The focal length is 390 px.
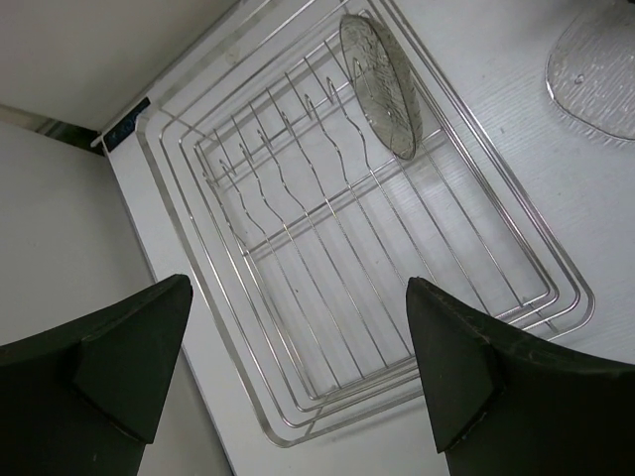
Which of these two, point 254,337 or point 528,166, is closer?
point 528,166

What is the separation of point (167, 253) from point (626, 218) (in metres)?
0.550

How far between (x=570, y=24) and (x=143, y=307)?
473mm

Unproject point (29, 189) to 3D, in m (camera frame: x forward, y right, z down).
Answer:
(0.518, -0.378, -0.070)

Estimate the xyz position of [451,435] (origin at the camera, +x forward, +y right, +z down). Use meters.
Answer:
(0.099, 0.036, 0.050)

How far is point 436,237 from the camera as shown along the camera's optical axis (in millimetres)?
426

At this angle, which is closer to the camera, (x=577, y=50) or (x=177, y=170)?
(x=577, y=50)

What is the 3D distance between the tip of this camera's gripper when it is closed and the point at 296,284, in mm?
341

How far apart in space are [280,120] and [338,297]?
23.8 cm

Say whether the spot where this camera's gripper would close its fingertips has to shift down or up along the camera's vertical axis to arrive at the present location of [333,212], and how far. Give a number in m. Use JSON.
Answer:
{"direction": "up", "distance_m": 0.052}

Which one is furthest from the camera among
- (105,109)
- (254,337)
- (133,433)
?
(105,109)

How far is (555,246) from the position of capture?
1.252 feet

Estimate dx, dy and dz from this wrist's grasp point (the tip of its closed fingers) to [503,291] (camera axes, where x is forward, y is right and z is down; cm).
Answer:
(24.8, 20.4, 3.4)

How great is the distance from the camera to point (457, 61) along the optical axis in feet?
1.392

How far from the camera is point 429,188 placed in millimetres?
431

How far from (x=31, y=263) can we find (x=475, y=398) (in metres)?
0.537

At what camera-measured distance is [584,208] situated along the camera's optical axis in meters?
0.373

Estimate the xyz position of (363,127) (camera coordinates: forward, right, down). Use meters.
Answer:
(0.463, 0.064, -0.136)

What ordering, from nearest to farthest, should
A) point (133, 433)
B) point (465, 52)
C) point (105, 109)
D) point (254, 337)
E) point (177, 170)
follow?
point (133, 433) < point (465, 52) < point (254, 337) < point (177, 170) < point (105, 109)

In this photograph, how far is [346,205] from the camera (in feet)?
1.530

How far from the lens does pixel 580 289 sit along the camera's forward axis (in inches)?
14.65

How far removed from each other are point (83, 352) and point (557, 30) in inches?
19.20

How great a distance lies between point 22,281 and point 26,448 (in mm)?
474

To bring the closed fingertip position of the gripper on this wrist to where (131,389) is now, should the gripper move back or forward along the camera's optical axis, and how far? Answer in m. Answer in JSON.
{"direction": "back", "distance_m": 0.046}

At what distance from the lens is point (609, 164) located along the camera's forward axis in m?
0.367

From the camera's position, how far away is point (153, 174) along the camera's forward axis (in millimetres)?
568

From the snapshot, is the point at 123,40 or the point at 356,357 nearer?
the point at 356,357
